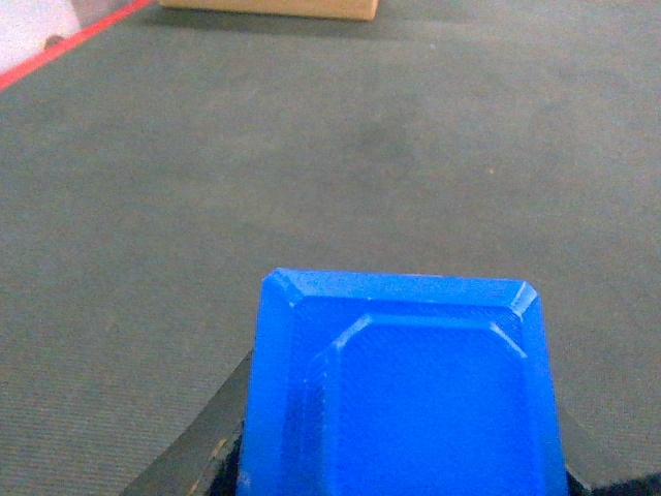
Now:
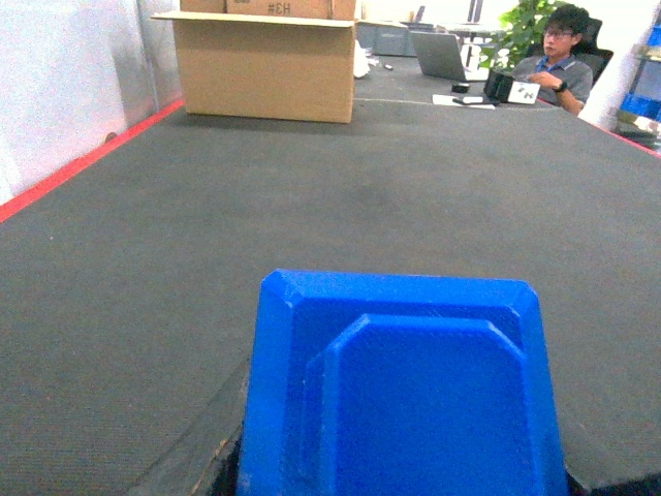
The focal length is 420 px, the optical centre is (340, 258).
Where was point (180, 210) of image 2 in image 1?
[98, 164]
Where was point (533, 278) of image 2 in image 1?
[623, 316]
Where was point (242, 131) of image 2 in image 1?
[225, 34]
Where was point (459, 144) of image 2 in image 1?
[521, 52]
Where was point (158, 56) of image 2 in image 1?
out of view
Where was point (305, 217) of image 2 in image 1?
[273, 180]
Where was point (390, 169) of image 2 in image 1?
[416, 95]
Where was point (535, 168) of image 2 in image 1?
[632, 94]
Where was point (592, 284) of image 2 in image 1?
out of view
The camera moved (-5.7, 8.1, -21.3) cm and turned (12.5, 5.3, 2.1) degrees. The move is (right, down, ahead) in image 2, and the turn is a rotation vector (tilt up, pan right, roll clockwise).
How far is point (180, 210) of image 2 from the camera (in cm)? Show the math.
Same point in image 1: (98, 164)
Lens distortion: small
Corrected for the turn = (98, 164) rotated by (-12.5, -5.3, -2.1) degrees = (48, 264)
Disparity in x = 48 - 180 = -132 px
Pixels from centre = 48 - 340 = -292 px
Depth = (focal length * move right - pixels from centre * move ahead) / disparity = (420 * (-5.7) - (-292) * (-21.3)) / (-132) = (-2394 - 6219.6) / (-132) = -8613.6 / (-132) = 65.3 cm
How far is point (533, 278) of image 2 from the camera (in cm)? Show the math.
Same point in image 1: (623, 316)
Lens distortion: small
Corrected for the turn = (623, 316) rotated by (-12.5, -5.3, -2.1) degrees = (586, 398)
Disparity in y = 398 - 278 = 120 px
Pixels from centre = 398 - 258 = 140 px
Depth = (focal length * move down - pixels from centre * move ahead) / disparity = (420 * 8.1 - 140 * (-21.3)) / 120 = (3402 - (-2982)) / 120 = 6384 / 120 = 53.2 cm
